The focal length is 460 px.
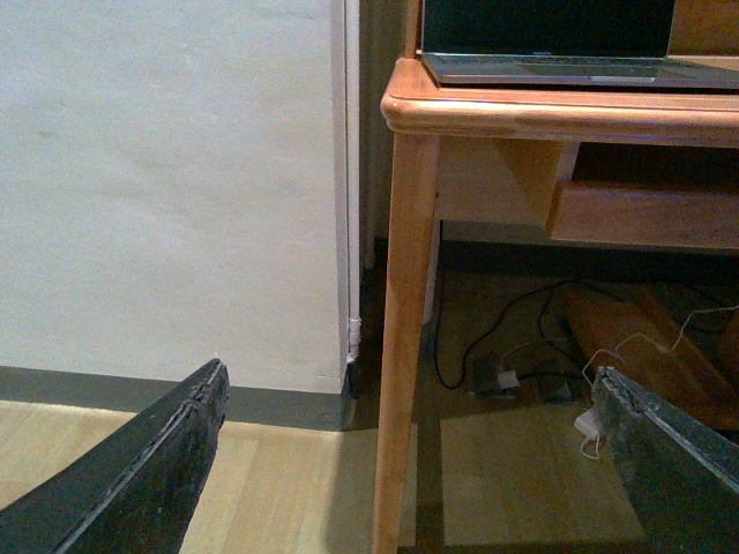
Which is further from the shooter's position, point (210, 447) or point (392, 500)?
point (392, 500)

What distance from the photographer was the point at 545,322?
1.341m

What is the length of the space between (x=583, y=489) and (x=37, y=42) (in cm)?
115.5

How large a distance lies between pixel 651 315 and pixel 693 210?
3.381ft

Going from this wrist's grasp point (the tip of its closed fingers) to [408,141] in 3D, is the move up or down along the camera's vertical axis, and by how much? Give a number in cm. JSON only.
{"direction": "up", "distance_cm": 13.4}

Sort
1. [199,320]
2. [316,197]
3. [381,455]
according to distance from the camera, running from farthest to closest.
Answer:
[199,320]
[316,197]
[381,455]

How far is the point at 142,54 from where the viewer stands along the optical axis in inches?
24.19

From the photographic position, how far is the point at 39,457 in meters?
0.918

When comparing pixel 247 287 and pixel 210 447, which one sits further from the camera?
pixel 247 287

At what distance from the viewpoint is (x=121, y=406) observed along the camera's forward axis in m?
1.001

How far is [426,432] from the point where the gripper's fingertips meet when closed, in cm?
95.5

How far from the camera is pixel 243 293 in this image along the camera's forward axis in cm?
81.6

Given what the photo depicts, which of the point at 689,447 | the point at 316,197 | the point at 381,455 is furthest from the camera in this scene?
the point at 316,197

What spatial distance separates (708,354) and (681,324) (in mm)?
129

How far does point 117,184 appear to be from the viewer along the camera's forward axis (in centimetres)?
71.8

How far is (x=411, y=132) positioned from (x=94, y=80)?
530 mm

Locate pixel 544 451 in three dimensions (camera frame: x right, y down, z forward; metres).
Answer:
(0.366, 0.351, 0.955)

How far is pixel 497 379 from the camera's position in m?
1.112

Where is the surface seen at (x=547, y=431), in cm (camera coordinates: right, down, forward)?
(39.1, 32.3, 100.2)

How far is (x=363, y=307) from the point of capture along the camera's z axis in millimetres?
1081

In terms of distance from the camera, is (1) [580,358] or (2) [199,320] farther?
(1) [580,358]

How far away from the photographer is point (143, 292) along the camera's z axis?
0.826 m

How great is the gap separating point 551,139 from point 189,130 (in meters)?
0.525

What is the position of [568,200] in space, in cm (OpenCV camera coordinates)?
(15.7, -6.5, 36.1)

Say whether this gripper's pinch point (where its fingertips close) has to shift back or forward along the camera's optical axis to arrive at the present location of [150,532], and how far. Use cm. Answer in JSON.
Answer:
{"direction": "back", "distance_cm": 2.9}

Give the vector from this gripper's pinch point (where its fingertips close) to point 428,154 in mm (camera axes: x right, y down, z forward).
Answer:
(39, -125, 269)

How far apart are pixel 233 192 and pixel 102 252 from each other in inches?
10.77
